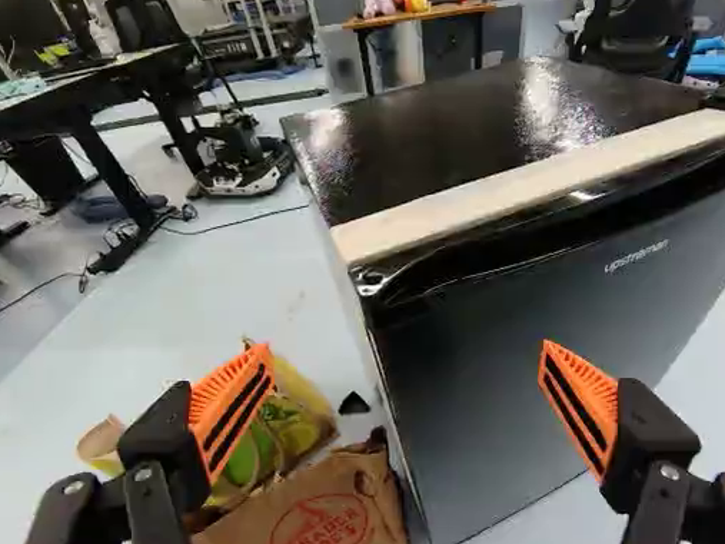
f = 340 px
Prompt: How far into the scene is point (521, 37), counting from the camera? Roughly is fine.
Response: 9 feet

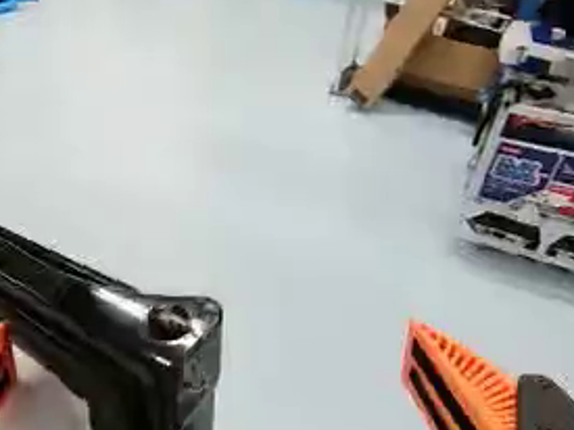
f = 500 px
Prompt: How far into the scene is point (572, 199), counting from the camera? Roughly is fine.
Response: 5 feet

